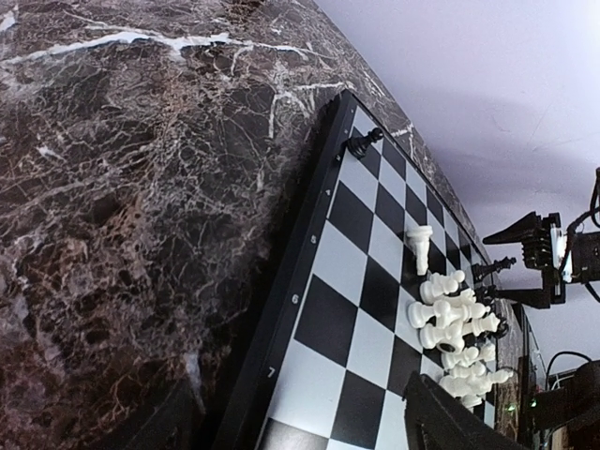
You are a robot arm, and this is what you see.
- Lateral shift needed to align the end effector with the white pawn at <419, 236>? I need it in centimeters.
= right by 8.6
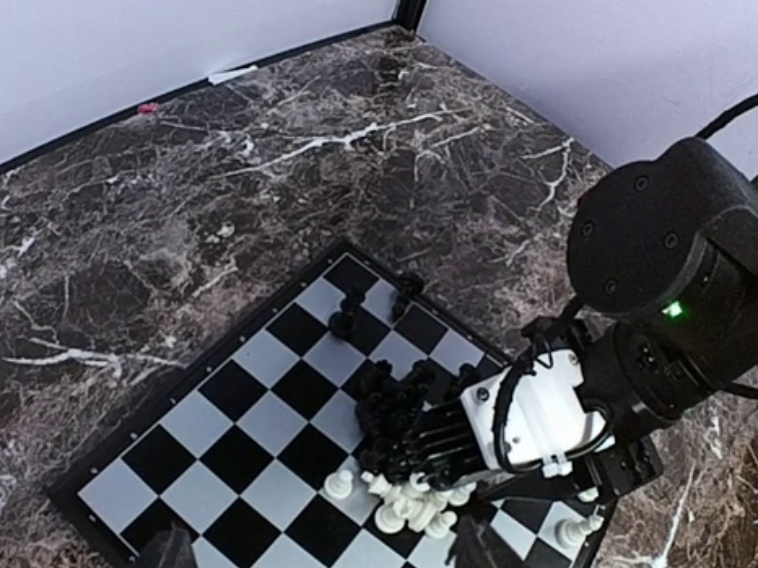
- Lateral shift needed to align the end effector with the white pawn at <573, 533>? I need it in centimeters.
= right by 16.2
